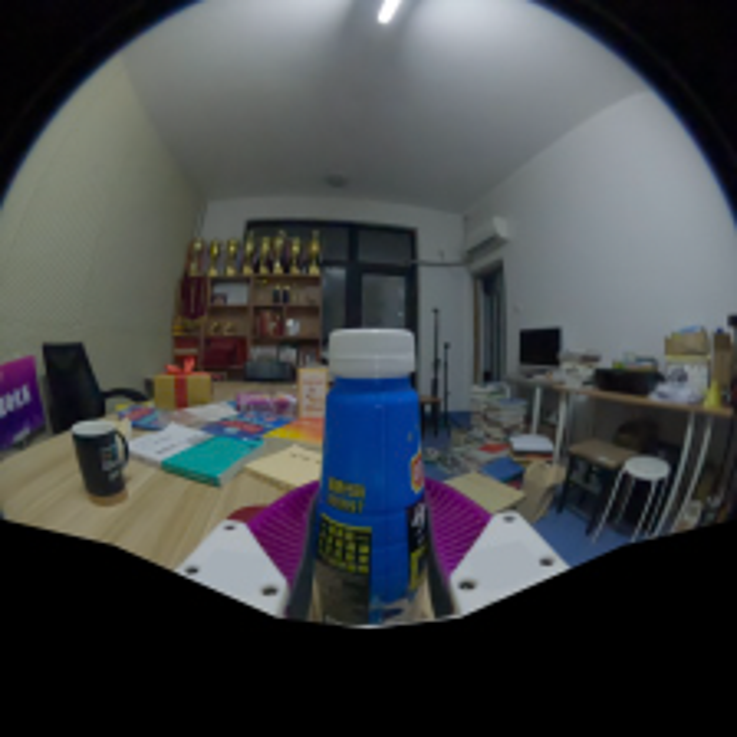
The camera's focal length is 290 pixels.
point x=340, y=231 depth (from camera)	138 inches
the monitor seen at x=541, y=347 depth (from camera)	92 inches
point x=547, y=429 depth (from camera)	87 inches
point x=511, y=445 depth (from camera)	69 inches
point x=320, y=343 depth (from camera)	131 inches
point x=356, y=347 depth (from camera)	4 inches
